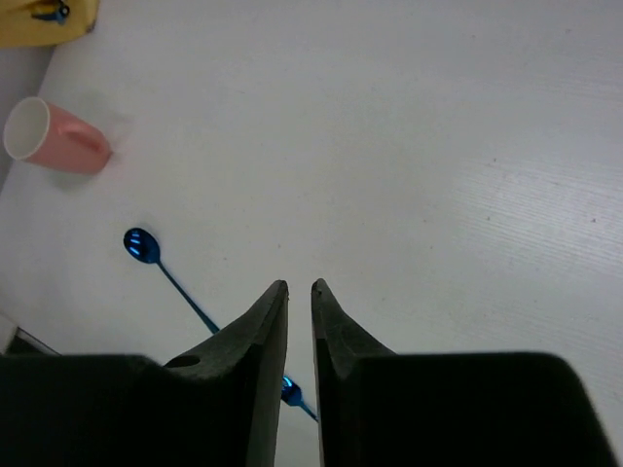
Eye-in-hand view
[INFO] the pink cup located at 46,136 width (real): 7.5 cm
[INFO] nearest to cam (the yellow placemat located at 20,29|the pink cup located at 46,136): the pink cup
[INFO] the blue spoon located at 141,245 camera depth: 48.8 cm
